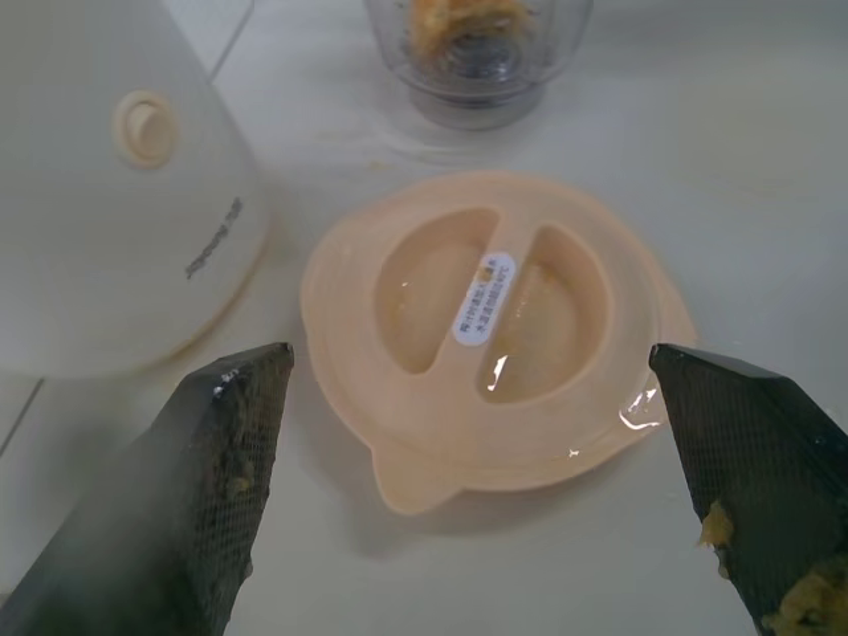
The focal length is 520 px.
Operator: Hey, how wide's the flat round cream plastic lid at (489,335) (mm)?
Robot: ~127 millimetres.
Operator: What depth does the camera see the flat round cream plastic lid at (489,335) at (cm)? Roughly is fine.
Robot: ~17 centimetres.
